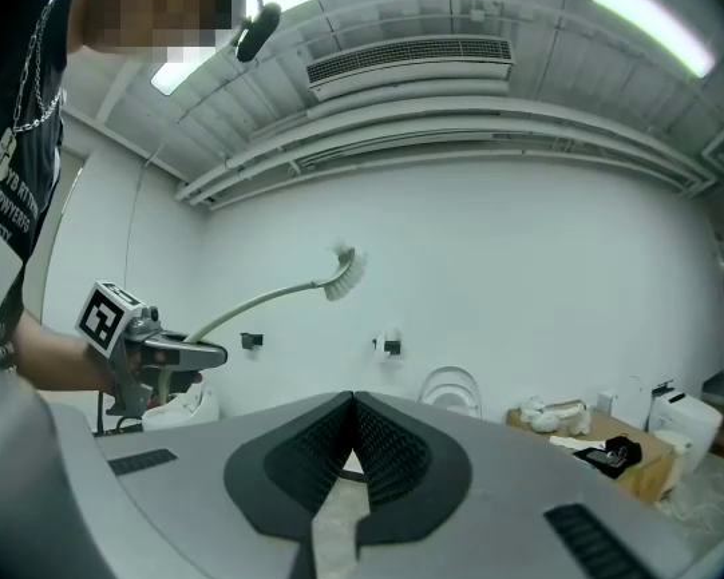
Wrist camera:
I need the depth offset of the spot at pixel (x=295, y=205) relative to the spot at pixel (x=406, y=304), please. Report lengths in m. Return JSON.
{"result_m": 0.39}
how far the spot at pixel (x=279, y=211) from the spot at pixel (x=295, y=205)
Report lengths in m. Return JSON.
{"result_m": 0.18}
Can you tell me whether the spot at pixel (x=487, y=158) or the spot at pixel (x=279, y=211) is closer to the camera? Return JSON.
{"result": "spot at pixel (x=487, y=158)"}
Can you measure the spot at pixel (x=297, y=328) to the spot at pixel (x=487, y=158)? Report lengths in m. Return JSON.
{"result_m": 2.05}
